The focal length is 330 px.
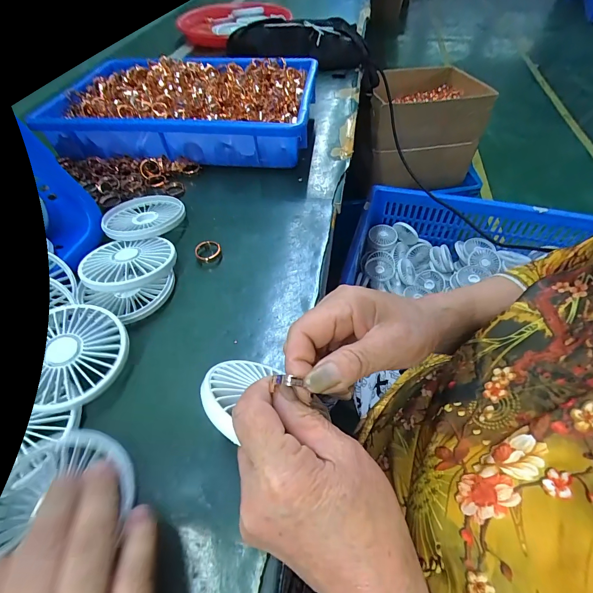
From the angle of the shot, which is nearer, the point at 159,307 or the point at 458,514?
the point at 458,514

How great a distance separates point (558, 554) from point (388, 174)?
1060 millimetres

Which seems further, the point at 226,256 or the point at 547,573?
the point at 226,256

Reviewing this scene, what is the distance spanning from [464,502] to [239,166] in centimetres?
42.1

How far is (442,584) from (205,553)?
135 millimetres

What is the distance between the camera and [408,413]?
0.282m

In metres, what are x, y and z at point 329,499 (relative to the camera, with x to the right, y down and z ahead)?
(0.015, 0.090, 0.145)

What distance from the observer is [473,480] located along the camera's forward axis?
0.529ft

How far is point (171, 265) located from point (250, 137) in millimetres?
184

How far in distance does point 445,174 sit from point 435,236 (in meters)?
0.235

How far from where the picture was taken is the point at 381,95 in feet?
2.727

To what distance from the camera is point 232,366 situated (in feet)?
0.759

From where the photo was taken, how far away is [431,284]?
966mm

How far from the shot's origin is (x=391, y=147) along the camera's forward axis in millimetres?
940

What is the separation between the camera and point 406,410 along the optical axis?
0.946 feet

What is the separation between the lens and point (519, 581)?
0.418 feet

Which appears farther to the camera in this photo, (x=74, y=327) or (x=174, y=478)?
(x=74, y=327)

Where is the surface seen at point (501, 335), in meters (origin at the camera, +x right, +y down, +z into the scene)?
(0.134, 0.026, 0.215)

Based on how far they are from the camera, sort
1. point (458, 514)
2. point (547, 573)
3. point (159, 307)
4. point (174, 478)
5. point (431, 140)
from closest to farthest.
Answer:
point (547, 573)
point (458, 514)
point (174, 478)
point (159, 307)
point (431, 140)

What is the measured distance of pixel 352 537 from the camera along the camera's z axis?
0.465 ft

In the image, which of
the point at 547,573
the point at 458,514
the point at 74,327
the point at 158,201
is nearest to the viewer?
the point at 547,573

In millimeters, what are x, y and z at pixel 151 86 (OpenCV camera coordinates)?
(-208, -302, 470)

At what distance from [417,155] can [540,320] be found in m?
0.924
